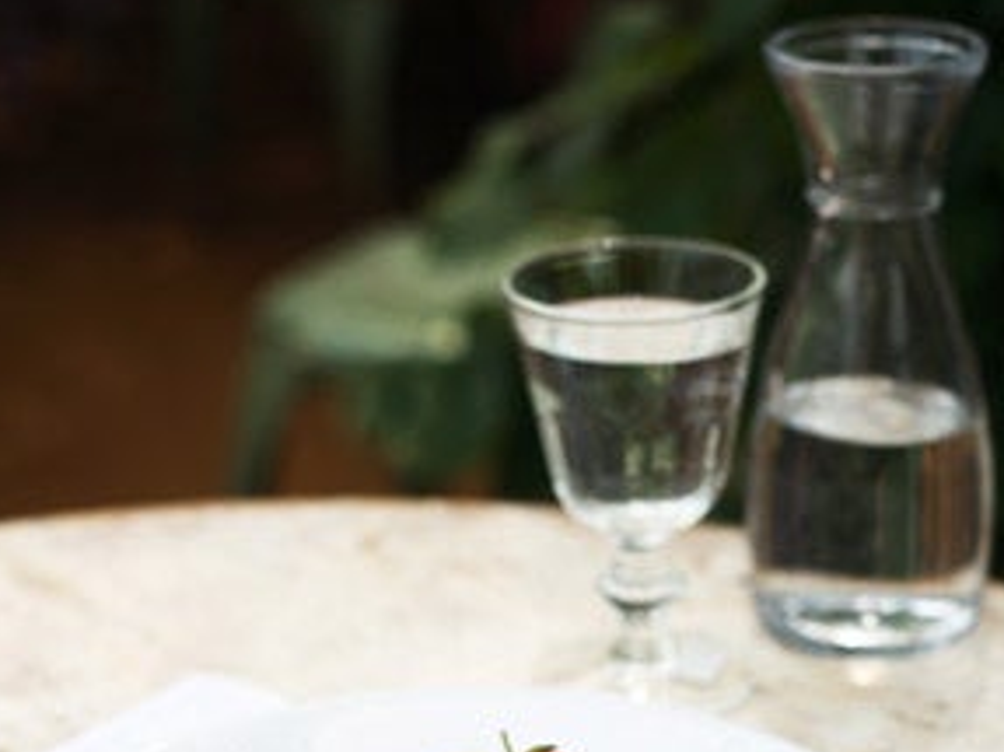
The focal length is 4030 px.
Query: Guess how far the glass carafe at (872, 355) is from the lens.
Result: approximately 1.296 m
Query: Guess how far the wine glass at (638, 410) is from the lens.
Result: approximately 1.228 m
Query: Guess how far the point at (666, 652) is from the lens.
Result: approximately 1.284 m
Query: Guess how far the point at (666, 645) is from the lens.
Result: approximately 1.287 m
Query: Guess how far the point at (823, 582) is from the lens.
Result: approximately 1.303 m
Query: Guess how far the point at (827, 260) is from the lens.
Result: approximately 1.293 m
